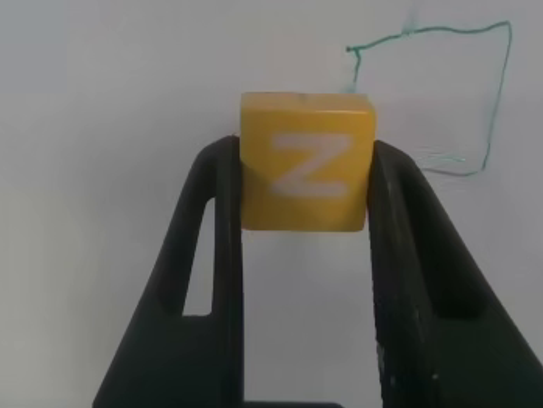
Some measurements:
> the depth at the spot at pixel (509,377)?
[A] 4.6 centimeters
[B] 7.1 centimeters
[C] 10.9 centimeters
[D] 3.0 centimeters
B
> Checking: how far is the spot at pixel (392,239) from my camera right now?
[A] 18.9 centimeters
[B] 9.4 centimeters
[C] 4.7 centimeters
B
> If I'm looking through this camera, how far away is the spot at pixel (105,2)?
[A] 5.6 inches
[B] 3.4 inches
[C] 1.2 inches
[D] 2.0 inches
A
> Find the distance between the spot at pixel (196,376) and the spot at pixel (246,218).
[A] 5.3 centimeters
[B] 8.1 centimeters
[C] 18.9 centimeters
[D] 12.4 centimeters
A
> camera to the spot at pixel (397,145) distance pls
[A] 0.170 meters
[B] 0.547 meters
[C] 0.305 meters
A
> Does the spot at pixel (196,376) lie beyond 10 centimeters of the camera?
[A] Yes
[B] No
B
